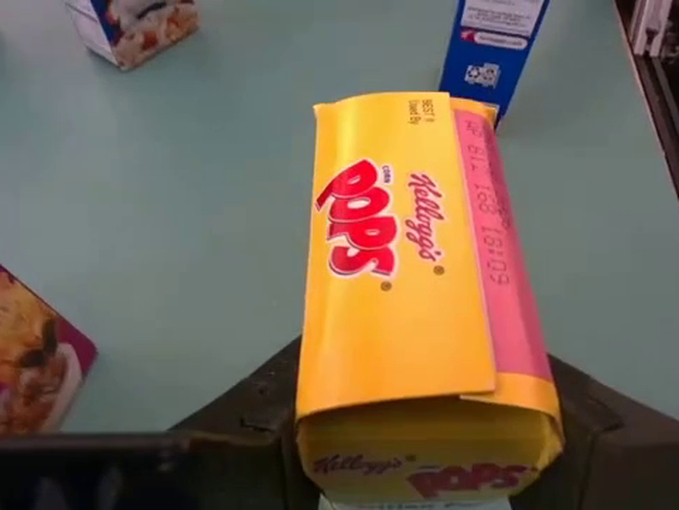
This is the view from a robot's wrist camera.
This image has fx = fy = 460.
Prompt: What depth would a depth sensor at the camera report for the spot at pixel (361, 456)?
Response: 70 mm, roughly.

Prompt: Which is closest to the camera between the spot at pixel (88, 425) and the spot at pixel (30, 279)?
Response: The spot at pixel (88, 425) is the nearer one.

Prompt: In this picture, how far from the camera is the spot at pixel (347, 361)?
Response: 65 mm.

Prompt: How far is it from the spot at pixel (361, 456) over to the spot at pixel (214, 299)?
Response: My estimate is 174 mm.

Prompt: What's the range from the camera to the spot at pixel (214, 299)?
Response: Estimated at 231 mm.

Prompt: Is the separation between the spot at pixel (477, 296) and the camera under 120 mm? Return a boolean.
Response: True

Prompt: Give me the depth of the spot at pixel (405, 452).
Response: It's 68 mm away.

